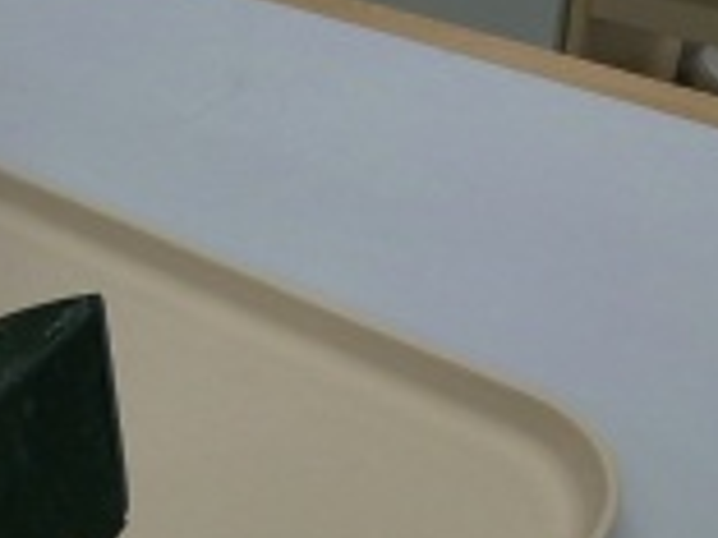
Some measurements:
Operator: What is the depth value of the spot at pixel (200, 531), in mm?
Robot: Looks like 218 millimetres.
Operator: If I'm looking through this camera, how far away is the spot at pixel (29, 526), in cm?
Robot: Close to 7.8 centimetres.
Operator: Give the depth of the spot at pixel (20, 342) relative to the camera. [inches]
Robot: It's 3.2 inches away.
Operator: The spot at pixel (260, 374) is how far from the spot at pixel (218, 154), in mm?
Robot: ~137 millimetres
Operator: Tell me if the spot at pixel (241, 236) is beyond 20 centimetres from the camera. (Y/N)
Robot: Y
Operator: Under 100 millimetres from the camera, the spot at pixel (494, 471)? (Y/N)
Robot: N
